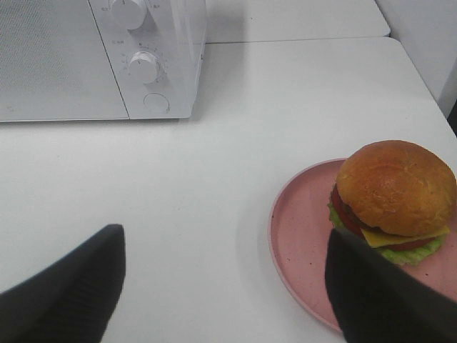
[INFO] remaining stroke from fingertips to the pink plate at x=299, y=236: 22.8 centimetres
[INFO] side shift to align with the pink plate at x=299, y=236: right: 8.1 centimetres
